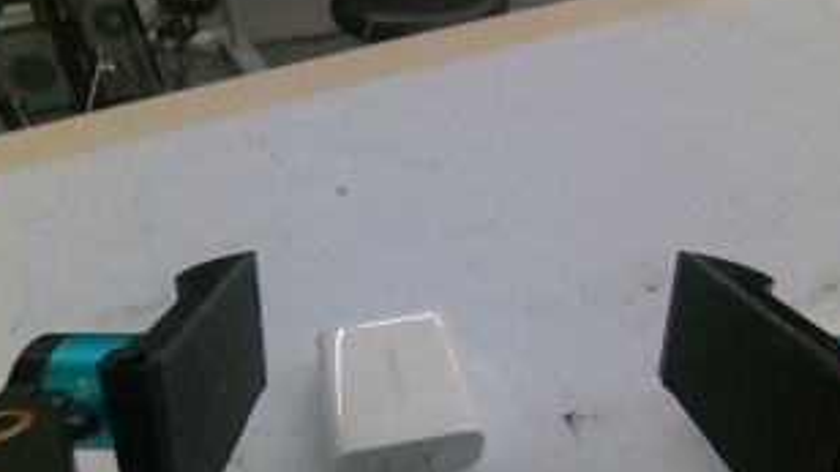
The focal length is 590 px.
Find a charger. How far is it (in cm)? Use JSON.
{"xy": [402, 416], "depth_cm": 17.7}
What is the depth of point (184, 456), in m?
0.075
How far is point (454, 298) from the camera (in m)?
0.246
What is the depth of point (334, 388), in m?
0.184
